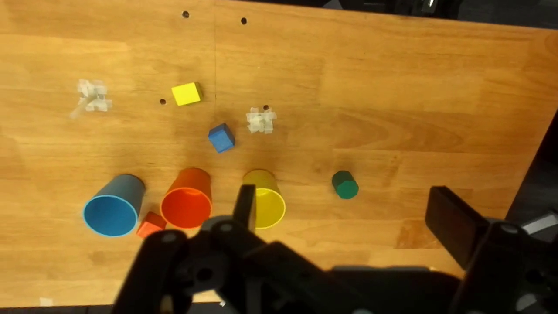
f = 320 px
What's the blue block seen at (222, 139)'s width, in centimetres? 3.6 centimetres, roughly.
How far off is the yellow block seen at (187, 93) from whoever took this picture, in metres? Estimated at 0.465 metres.
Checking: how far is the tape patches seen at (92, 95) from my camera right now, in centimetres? 47.8 centimetres.
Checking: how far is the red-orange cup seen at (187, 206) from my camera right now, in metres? 0.536 metres or so.
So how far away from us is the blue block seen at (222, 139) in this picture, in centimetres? 49.9 centimetres from the camera.
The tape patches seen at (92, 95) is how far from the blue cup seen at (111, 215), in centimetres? I'd say 18.9 centimetres.
